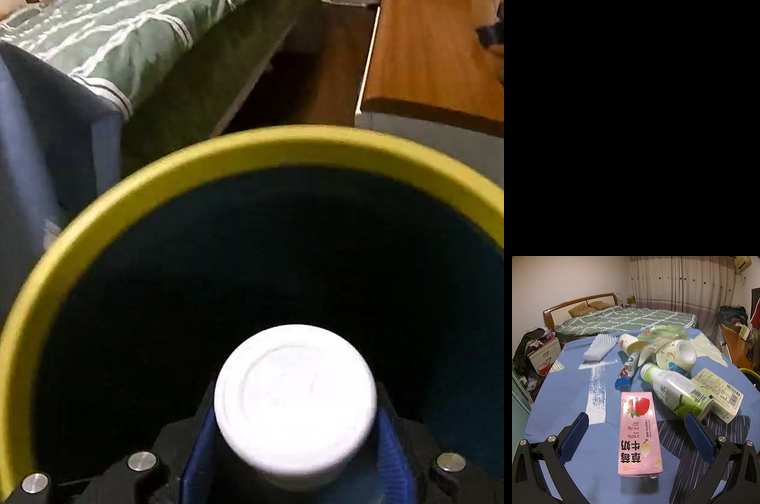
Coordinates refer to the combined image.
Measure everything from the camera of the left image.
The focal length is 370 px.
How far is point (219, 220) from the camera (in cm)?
17.3
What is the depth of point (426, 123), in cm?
37.6
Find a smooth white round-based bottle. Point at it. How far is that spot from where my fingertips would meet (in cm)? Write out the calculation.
Where the fingertips would meet: at (297, 402), depth: about 12.9 cm
Smooth white round-based bottle: at (295, 428), depth: about 9.4 cm
Ahead = object depth - fingertip depth = 9.4 - 12.9 = -3.5 cm
Right of the fingertips: about -0.1 cm
Down from the fingertips: about -0.3 cm
Total distance = sqrt(ahead^2 + right^2 + down^2) = sqrt((-3.5)^2 + (-0.1)^2 + (-0.3)^2) = 3.5 cm
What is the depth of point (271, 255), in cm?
19.0
